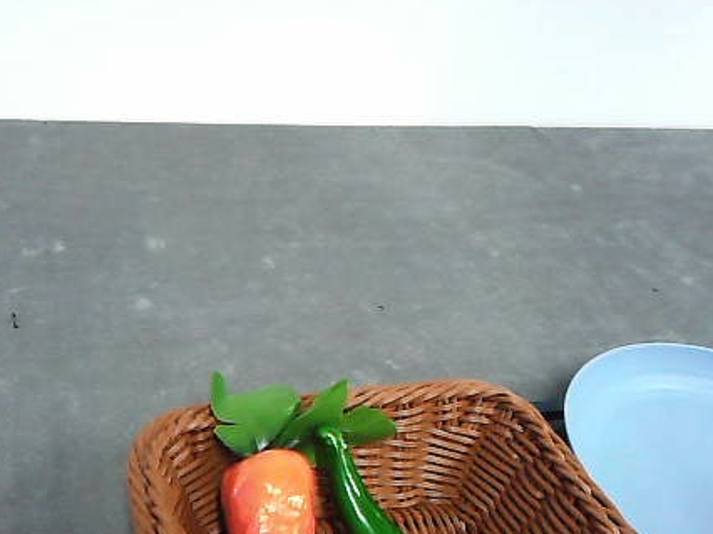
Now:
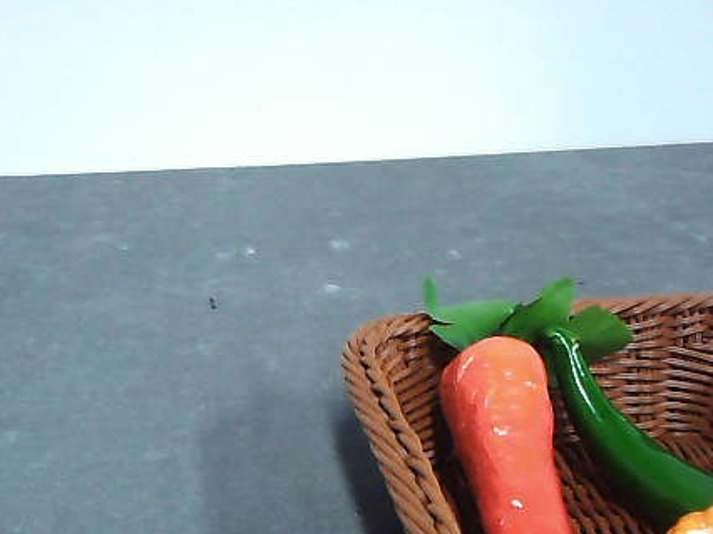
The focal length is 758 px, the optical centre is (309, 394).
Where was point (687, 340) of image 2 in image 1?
[445, 424]
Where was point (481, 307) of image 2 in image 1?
[266, 398]
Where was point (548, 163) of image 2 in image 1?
[372, 142]
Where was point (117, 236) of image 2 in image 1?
out of view
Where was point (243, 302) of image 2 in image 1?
[48, 320]
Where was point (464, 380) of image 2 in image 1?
[238, 497]
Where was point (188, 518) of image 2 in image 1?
out of view
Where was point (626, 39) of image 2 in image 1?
[452, 23]
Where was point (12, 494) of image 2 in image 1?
out of view
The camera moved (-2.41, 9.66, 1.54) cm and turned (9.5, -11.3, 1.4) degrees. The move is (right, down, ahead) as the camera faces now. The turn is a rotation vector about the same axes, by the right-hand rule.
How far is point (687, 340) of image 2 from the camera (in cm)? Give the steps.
Match in image 1: (445, 424)
Lens distortion: small
Corrected for the turn = (445, 424) rotated by (-9.5, 11.3, -1.4) degrees = (615, 552)
Disparity in y = 552 - 340 = 212 px
Pixels from centre = 552 - 394 = 158 px
Depth = (focal length * move down - pixels from centre * move ahead) / disparity = (758 * 9.66 - 158 * 1.54) / 212 = (7322.28 - 243.32) / 212 = 7078.96 / 212 = 33.4 cm
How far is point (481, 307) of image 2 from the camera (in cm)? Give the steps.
Match in image 1: (266, 398)
Lens distortion: small
Corrected for the turn = (266, 398) rotated by (-9.5, 11.3, -1.4) degrees = (419, 525)
Disparity in y = 525 - 307 = 218 px
Pixels from centre = 525 - 394 = 131 px
Depth = (focal length * move down - pixels from centre * move ahead) / disparity = (758 * 9.66 - 131 * 1.54) / 218 = (7322.28 - 201.74) / 218 = 7120.54 / 218 = 32.7 cm
